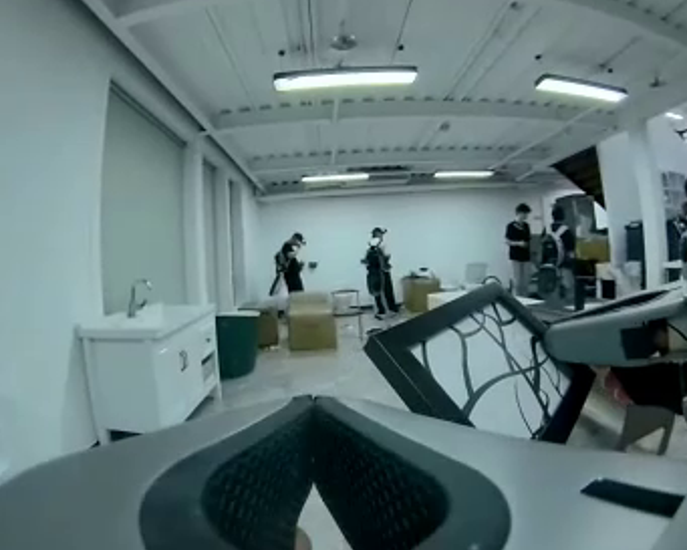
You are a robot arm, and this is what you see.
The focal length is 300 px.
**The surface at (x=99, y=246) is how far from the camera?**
That's 1.55 m.

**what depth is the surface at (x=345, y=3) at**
Roughly 1.44 m from the viewpoint.

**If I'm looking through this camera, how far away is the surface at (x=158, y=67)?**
Maybe 1.77 m.

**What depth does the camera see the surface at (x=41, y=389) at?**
Roughly 1.02 m from the viewpoint.

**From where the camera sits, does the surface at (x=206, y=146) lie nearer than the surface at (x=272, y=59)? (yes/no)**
No

